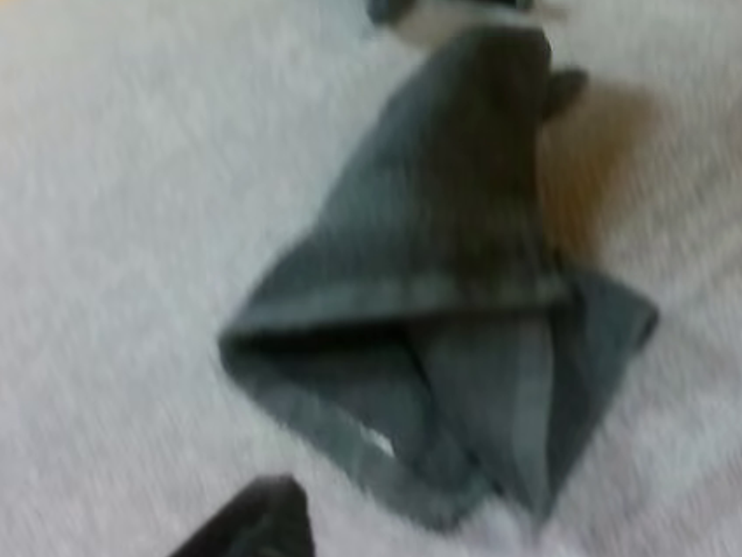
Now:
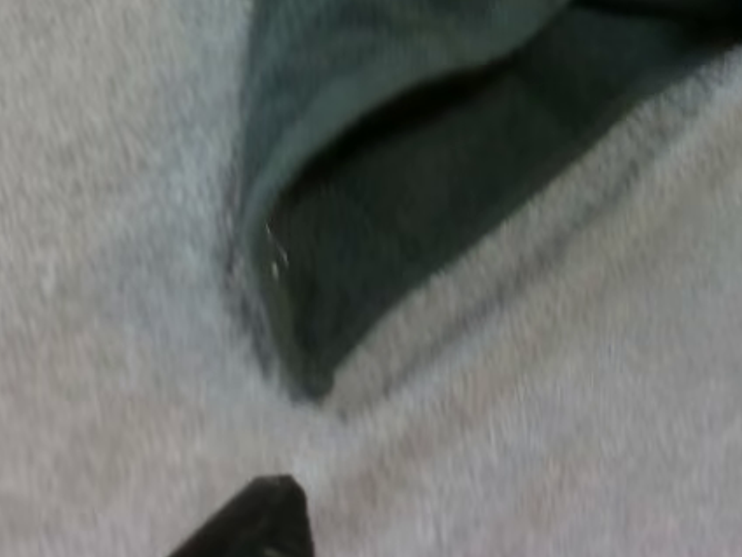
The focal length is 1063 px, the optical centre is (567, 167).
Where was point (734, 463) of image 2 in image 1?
out of view
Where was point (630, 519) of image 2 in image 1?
out of view
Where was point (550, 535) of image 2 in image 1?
out of view
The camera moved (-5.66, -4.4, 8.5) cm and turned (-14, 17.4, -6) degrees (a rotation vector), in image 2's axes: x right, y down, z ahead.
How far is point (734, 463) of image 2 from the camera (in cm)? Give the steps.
Same point in image 1: out of view, so can't triangulate
Depth ≈ 36.1 cm
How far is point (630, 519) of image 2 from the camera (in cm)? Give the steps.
Same point in image 1: out of view, so can't triangulate
Depth ≈ 34.1 cm
